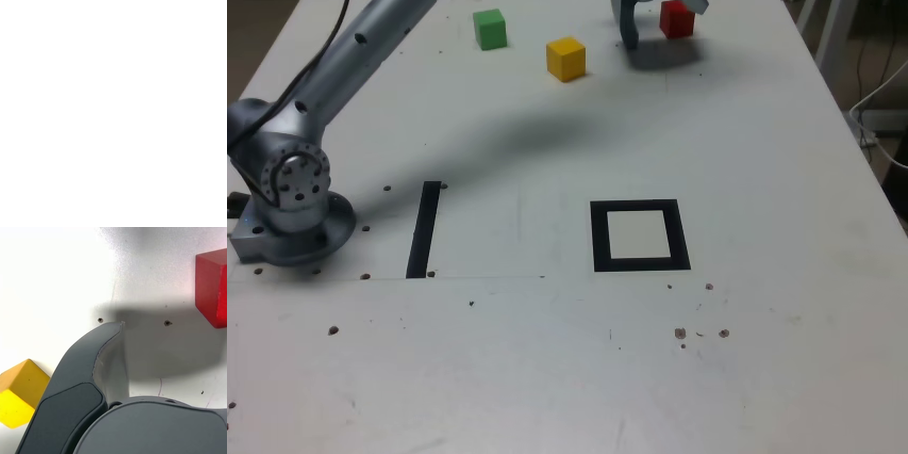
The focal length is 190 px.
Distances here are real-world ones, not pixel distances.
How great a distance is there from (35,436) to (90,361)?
0.036 m

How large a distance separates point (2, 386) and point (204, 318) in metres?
0.181

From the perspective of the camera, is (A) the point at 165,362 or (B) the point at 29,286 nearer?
(B) the point at 29,286

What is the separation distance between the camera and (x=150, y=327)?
0.523 feet

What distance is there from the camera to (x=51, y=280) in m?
0.142

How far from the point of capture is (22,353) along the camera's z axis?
179mm

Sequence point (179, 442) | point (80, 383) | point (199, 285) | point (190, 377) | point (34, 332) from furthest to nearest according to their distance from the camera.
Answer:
1. point (190, 377)
2. point (34, 332)
3. point (199, 285)
4. point (80, 383)
5. point (179, 442)

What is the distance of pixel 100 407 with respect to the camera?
0.217 feet

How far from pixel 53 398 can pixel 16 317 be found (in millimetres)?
113

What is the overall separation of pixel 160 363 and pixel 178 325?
44 mm

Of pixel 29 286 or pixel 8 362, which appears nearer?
pixel 29 286

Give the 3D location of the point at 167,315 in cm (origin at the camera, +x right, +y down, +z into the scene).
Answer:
(4.5, -2.1, 15.3)

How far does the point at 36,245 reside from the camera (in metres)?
0.129

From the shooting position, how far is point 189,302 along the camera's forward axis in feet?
0.480

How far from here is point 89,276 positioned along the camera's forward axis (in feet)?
0.456

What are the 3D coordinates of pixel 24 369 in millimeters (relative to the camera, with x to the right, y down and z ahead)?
(-80, 26, 171)

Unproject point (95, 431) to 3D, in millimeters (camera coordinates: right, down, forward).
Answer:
(-5, 28, 56)

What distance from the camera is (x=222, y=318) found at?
110mm

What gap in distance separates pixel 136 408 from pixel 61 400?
0.097ft

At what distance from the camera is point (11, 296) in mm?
149

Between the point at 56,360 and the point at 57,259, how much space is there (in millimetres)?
93

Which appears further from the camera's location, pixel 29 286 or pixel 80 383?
pixel 29 286

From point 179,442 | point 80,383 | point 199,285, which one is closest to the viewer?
point 179,442
